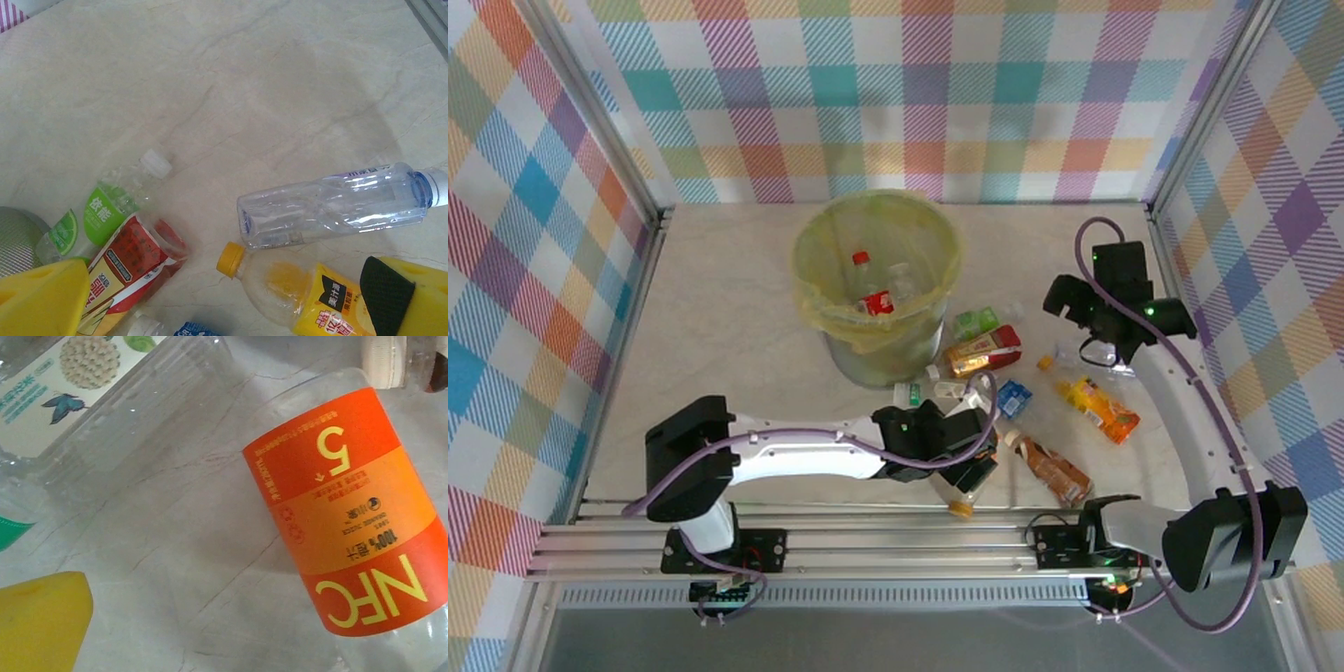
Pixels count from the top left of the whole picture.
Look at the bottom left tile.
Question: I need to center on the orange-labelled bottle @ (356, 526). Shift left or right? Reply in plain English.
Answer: With respect to the fingers, the orange-labelled bottle @ (356, 526) is located on the right.

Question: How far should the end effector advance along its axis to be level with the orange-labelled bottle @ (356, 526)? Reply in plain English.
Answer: Counting only the direction the gripper points, the orange-labelled bottle @ (356, 526) is ahead of the jaw tips by 27 millimetres.

